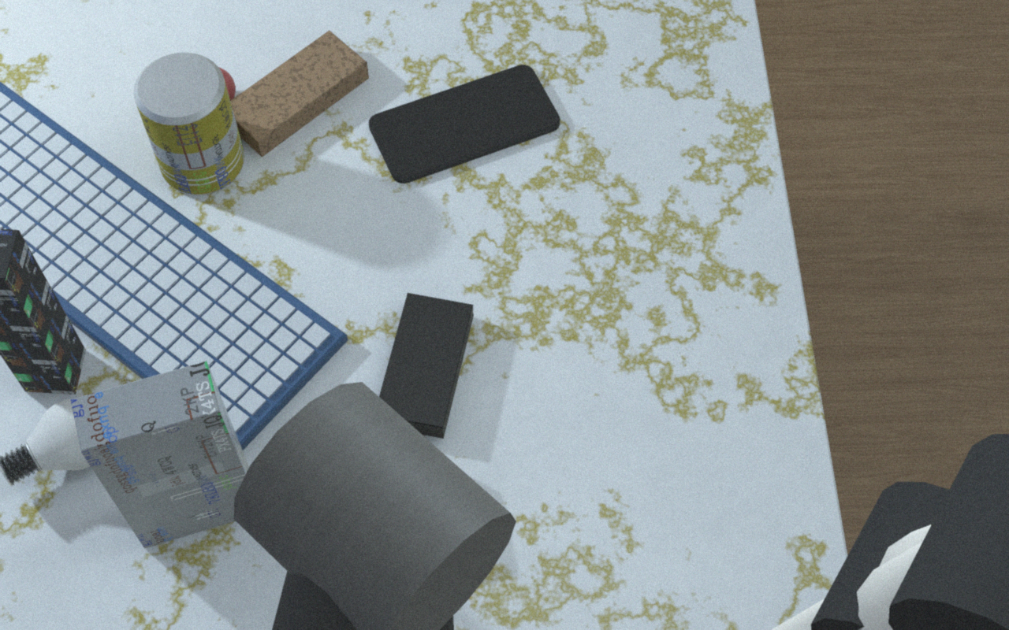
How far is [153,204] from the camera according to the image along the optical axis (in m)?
1.191

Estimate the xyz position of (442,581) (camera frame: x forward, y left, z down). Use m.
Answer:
(0.446, 0.020, 0.085)

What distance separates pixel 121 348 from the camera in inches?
44.40

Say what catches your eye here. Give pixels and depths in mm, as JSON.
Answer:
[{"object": "keyboard", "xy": [153, 274], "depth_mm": 1159}]

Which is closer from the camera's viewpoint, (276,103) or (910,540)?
(910,540)

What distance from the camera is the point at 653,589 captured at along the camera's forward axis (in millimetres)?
1049

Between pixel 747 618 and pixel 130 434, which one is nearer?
pixel 130 434

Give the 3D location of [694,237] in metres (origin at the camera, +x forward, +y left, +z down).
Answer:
(1.199, -0.164, -0.067)

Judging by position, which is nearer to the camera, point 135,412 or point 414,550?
point 414,550

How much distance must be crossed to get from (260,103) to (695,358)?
443 mm

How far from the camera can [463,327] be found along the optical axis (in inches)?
44.50

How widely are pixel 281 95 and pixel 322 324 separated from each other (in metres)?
0.230

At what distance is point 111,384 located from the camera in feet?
3.700

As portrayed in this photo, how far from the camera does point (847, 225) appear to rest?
6.392 ft

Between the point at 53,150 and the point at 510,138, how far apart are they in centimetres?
40.0

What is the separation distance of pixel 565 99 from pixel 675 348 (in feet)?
0.880

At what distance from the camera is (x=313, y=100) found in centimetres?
123.6

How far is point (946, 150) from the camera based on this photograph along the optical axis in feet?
6.597
